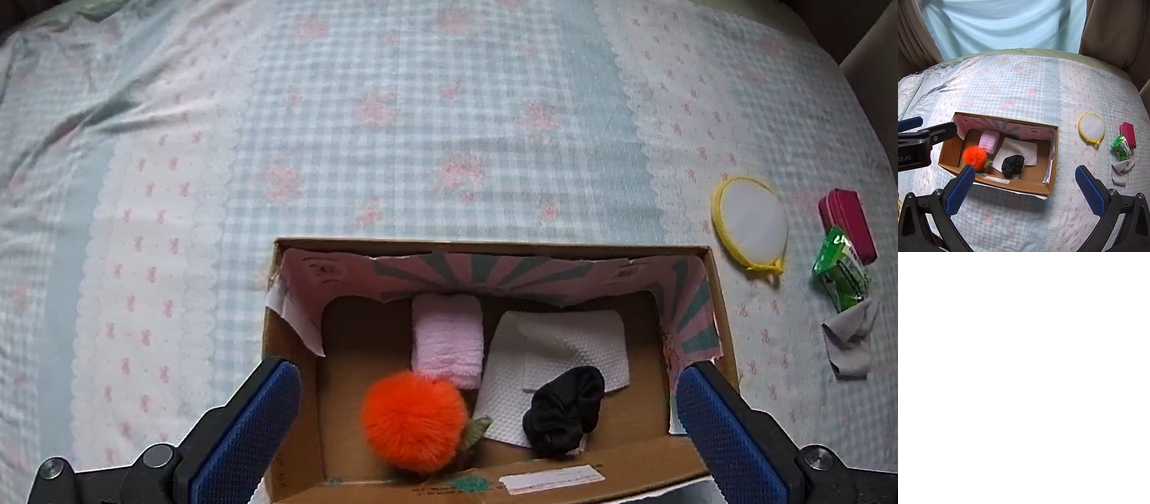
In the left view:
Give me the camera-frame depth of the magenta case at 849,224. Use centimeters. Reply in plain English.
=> The camera is separated from the magenta case at 849,224 by 43.3 centimeters.
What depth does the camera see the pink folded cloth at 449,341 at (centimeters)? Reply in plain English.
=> The pink folded cloth at 449,341 appears at a camera distance of 31.8 centimeters.
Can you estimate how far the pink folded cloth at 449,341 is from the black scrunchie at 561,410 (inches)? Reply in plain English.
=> The straight-line distance between the black scrunchie at 561,410 and the pink folded cloth at 449,341 is 3.9 inches.
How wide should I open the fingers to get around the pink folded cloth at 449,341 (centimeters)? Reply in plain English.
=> The span of the pink folded cloth at 449,341 from edge to edge is 5.3 centimeters.
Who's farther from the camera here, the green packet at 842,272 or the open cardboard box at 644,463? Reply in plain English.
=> Of the green packet at 842,272 and the open cardboard box at 644,463, the one with the larger depth is the green packet.
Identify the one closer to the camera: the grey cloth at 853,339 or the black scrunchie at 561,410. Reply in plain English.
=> In the depth comparison of the grey cloth at 853,339 and the black scrunchie at 561,410, the closer one is the black scrunchie.
